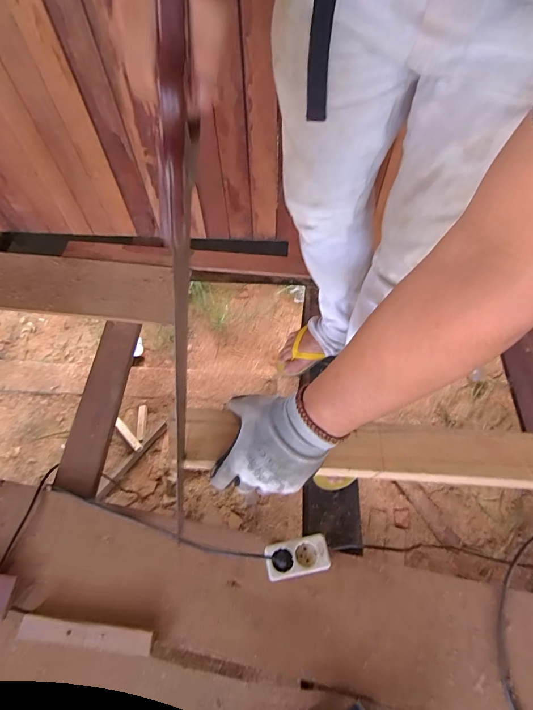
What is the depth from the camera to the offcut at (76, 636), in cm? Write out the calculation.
Edges: (19, 626), (151, 645)
Actual size parallel to the image plane ≈ 21.9 cm
Size in pixels = √((151 − 19)² + (645 − 626)²) = 133 px
Focal length ≈ 370 px
Depth = focal length × actual size ÷ size in pixels = 370 × 21.9 ÷ 133 = 60.9 cm
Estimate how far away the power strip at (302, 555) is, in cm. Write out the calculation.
Edges: (265, 565), (328, 551)
Actual size parallel to the image plane ≈ 11.4 cm
Size in pixels = √((328 − 265)² + (565 − 551)²) = 65 px
Depth = focal length × actual size ÷ size in pixels = 370 × 11.4 ÷ 65 = 64.9 cm
